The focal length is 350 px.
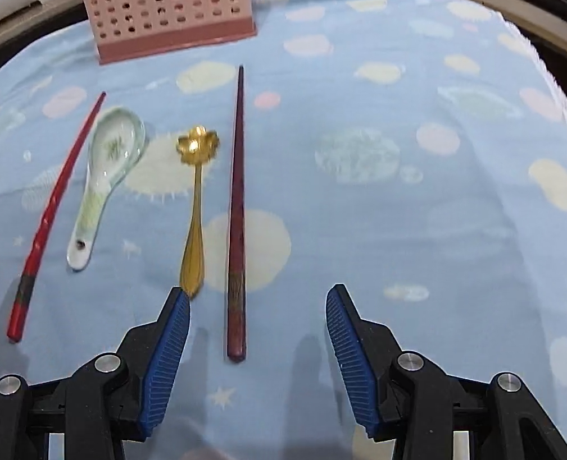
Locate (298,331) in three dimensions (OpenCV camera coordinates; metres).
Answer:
(0.007, 0.043, 0.143)

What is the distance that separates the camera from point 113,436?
0.178 feet

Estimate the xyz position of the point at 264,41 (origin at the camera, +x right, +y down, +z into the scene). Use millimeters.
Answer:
(-17, -187, 311)

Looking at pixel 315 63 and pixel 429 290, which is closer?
pixel 429 290

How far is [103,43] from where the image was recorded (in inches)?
12.34

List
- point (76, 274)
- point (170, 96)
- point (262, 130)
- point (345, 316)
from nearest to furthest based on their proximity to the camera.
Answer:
point (345, 316) < point (76, 274) < point (262, 130) < point (170, 96)

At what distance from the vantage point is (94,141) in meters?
0.201

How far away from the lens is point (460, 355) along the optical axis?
12.6 cm

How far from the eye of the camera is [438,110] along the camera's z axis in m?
0.224

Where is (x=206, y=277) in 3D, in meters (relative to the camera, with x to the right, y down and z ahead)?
(-0.036, 0.023, 0.162)

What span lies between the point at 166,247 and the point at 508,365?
17.4 cm

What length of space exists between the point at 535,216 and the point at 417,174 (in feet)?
0.252

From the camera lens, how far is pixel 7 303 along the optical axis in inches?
6.00

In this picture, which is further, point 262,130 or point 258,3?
point 258,3

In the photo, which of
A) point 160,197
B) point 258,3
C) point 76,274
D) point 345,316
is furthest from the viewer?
point 258,3

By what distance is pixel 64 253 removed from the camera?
0.173 meters

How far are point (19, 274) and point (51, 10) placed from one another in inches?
22.86

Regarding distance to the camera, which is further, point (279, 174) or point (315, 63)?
point (315, 63)

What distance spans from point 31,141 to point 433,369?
0.337 m

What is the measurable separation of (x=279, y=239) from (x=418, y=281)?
71 millimetres

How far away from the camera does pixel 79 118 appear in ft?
0.863

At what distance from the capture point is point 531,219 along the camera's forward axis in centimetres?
16.0

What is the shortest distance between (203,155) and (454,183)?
0.153m
